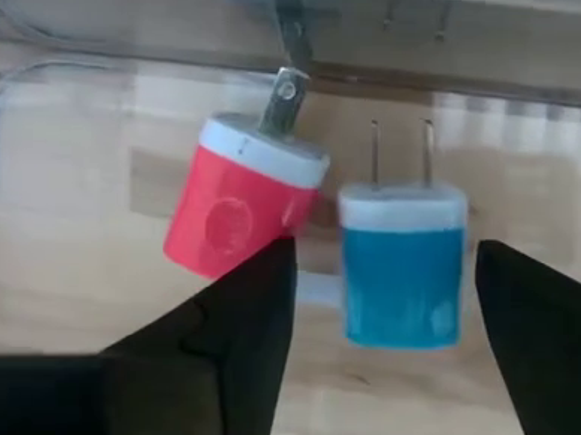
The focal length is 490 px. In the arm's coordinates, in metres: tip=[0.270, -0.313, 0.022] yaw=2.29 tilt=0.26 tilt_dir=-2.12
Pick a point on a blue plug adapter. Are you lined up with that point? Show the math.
Blue plug adapter: pixel (402, 268)
Where the gripper would land: (388, 259)
Error right in the image ≈ 0.003 m
Error up in the image ≈ -0.001 m
Image right, in the arm's axes = (cos(yaw), sin(yaw)) = (cos(2.29), sin(2.29)) = (-0.659, 0.752)
Image up, in the arm's axes = (-sin(yaw), cos(yaw)) = (-0.752, -0.659)
Move = error right × image right + error up × image up = 0.003 × (-0.659, 0.752) + (-0.001) × (-0.752, -0.659) = (-0.001, 0.003) m
Target = tip + move = (0.270, -0.313) + (-0.001, 0.003) = (0.269, -0.310) m
Length of the move = √((-0.001)² + 0.003²) = 0.003 m
Lined up (within 0.02 m)? 0.003 < 0.02, so yes
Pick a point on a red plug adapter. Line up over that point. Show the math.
Red plug adapter: pixel (236, 208)
Where the gripper would land: (388, 259)
Error right in the image ≈ -0.034 m
Error up in the image ≈ 0.011 m
Image right, in the arm's axes = (cos(yaw), sin(yaw)) = (cos(2.29), sin(2.29)) = (-0.659, 0.752)
Image up, in the arm's axes = (-sin(yaw), cos(yaw)) = (-0.752, -0.659)
Move = error right × image right + error up × image up = -0.034 × (-0.659, 0.752) + 0.011 × (-0.752, -0.659) = (0.014, -0.033) m
Target = tip + move = (0.270, -0.313) + (0.014, -0.033) = (0.284, -0.346) m
Length of the move = √(0.014² + (-0.033)²) = 0.036 m
Lined up before the move (within 0.02 m)? 0.036 ≥ 0.02, so no
